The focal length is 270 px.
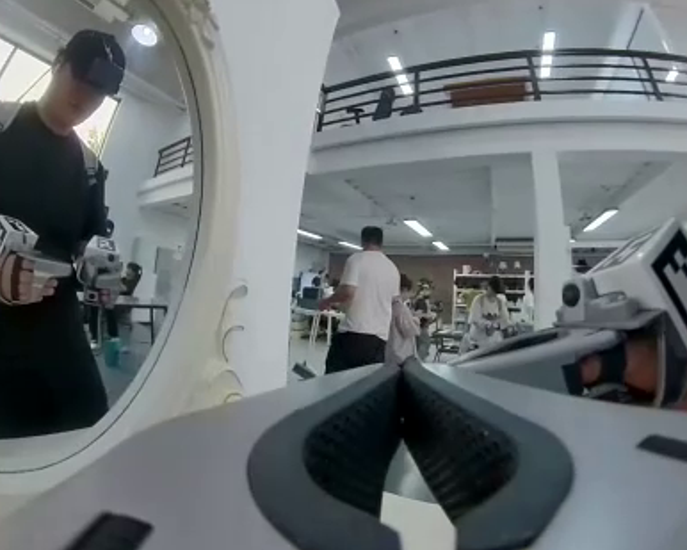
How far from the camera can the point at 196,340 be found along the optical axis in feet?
1.144

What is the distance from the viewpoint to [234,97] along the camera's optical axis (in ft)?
1.181

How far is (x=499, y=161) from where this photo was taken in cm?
193.5

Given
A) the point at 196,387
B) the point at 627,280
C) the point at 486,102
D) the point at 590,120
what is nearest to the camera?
the point at 627,280

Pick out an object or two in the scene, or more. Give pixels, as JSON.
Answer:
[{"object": "mirror", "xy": [15, 235]}]

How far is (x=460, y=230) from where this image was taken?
432.4 centimetres

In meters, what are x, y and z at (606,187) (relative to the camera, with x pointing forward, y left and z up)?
(2.220, -3.220, 1.027)

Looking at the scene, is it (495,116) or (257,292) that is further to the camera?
(495,116)

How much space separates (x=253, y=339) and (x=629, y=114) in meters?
2.877

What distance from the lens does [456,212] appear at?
364.7cm

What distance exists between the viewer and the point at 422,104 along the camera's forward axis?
7.695 ft

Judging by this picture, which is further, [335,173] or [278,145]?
[335,173]

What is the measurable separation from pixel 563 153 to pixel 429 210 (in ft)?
7.319

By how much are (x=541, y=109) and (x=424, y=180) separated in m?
1.483

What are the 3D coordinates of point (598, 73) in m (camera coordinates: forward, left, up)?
(1.541, -2.630, 2.130)

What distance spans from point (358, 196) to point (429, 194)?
98.0cm

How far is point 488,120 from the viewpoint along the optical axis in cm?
179.9

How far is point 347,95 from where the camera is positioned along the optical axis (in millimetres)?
2868
